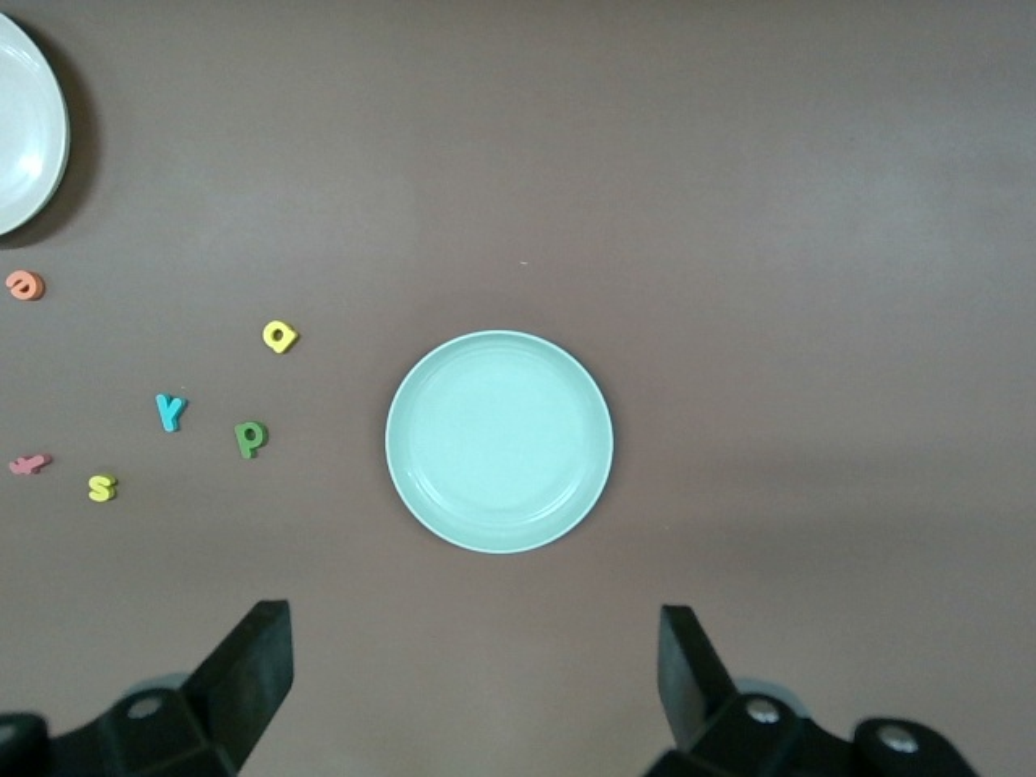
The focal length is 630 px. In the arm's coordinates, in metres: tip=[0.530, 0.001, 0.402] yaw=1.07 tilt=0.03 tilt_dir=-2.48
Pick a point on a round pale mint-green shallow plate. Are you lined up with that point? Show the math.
Round pale mint-green shallow plate: pixel (497, 433)
Spot straight below the gripper: (519, 411)
Error right in the picture ≈ -0.020 m
Error up in the picture ≈ -0.019 m
Picture right, in the arm's axes = (cos(yaw), sin(yaw)) = (cos(1.07), sin(1.07)) = (0.480, 0.877)
Picture up, in the arm's axes = (-sin(yaw), cos(yaw)) = (-0.877, 0.480)
Move = error right × picture right + error up × picture up = -0.020 × (0.480, 0.877) + (-0.019) × (-0.877, 0.480) = (0.007, -0.027) m
New position = tip + move = (0.530, 0.001) + (0.007, -0.027) = (0.537, -0.026) m
Length of the move = √(0.007² + (-0.027)²) = 0.028 m
Lined up (within 0.02 m)? 0.028 ≥ 0.02, so no
